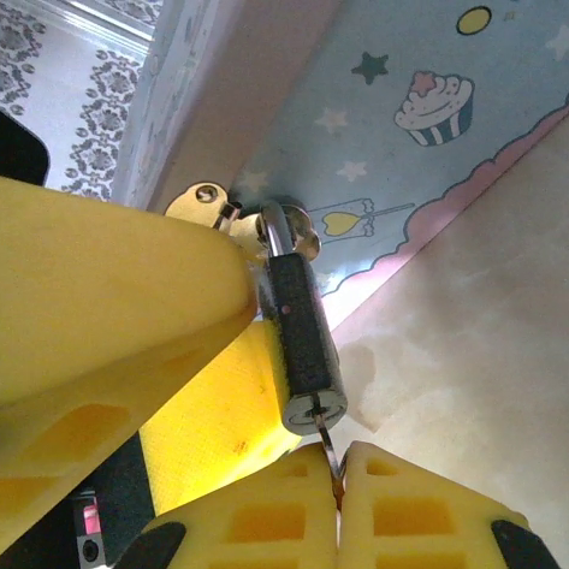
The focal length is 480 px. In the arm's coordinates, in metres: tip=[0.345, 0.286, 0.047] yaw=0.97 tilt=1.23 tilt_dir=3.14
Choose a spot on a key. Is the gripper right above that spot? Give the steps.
Key: pixel (329, 446)
Where the gripper would land: (461, 478)
Gap right in the image ≈ 0.007 m, after correcting for the viewing angle (in raw pixels, the point is left of the landing spot)
Gap up in the image ≈ 0.005 m
Image right, in the arm's axes = (cos(yaw), sin(yaw)) = (cos(0.97), sin(0.97)) = (0.565, 0.825)
Image up, in the arm's axes = (-sin(yaw), cos(yaw)) = (-0.825, 0.565)
Move = gap right · image right + gap up · image up = 0.007 · (0.565, 0.825) + 0.005 · (-0.825, 0.565) = (0.000, 0.009) m
Target = tip + move = (0.345, 0.286) + (0.000, 0.009) = (0.345, 0.295) m
Distance to move = √(0.000² + 0.009²) = 0.009 m
Lined up (within 0.02 m)? 0.009 < 0.02, so yes
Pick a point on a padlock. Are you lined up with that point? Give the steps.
Padlock: pixel (303, 344)
Where the gripper would land: (461, 478)
Gap right in the image ≈ 0.012 m, after correcting for the viewing angle (in raw pixels, the point is left of the landing spot)
Gap up in the image ≈ 0.021 m
Image right, in the arm's axes = (cos(yaw), sin(yaw)) = (cos(0.97), sin(0.97)) = (0.565, 0.825)
Image up, in the arm's axes = (-sin(yaw), cos(yaw)) = (-0.825, 0.565)
Move = gap right · image right + gap up · image up = 0.012 · (0.565, 0.825) + 0.021 · (-0.825, 0.565) = (-0.011, 0.022) m
Target = tip + move = (0.345, 0.286) + (-0.011, 0.022) = (0.334, 0.308) m
Distance to move = √((-0.011)² + 0.022²) = 0.025 m
Lined up (within 0.02 m)? 0.025 ≥ 0.02, so no
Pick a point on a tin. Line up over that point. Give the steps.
Tin: pixel (463, 134)
Where the gripper would land: (461, 478)
Gap right in the image ≈ 0.034 m
Gap up in the image ≈ 0.068 m
Image right, in the arm's axes = (cos(yaw), sin(yaw)) = (cos(0.97), sin(0.97)) = (0.565, 0.825)
Image up, in the arm's axes = (-sin(yaw), cos(yaw)) = (-0.825, 0.565)
Move = gap right · image right + gap up · image up = 0.034 · (0.565, 0.825) + 0.068 · (-0.825, 0.565) = (-0.037, 0.066) m
Target = tip + move = (0.345, 0.286) + (-0.037, 0.066) = (0.308, 0.352) m
Distance to move = √((-0.037)² + 0.066²) = 0.076 m
Lined up before the move (within 0.02 m)? 0.076 ≥ 0.02, so no
